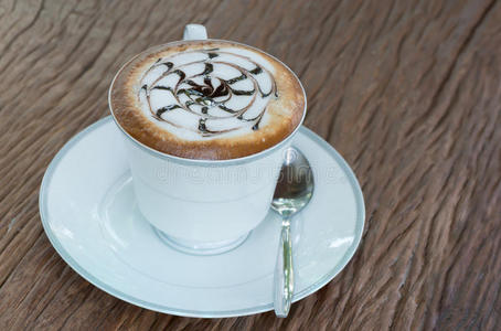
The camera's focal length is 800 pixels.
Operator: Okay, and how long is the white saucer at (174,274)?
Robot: About 0.143 m.
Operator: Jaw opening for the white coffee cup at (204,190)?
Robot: About 0.096 m.
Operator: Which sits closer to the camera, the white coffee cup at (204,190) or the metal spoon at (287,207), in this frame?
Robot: The white coffee cup.
